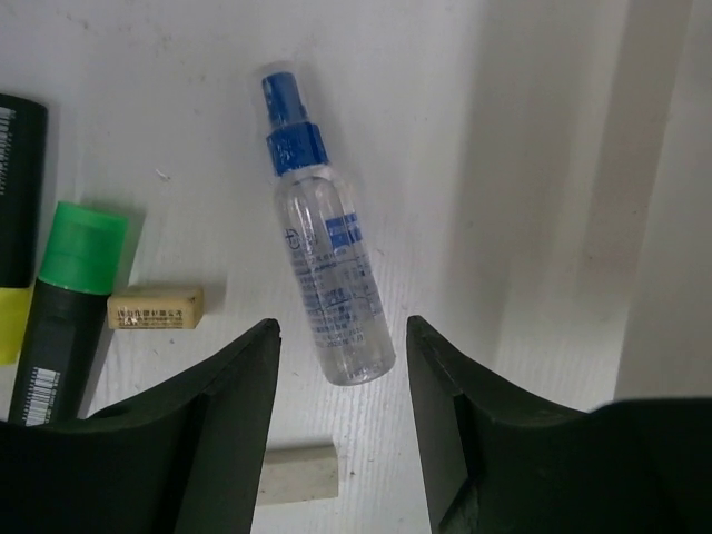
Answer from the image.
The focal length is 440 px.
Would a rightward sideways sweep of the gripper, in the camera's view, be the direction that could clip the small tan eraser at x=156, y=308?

No

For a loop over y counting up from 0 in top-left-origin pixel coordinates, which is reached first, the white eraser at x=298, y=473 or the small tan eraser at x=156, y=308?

The small tan eraser

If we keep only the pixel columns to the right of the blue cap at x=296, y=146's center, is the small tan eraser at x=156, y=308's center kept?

No

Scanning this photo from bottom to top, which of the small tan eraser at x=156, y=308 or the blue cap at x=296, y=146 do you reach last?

The blue cap

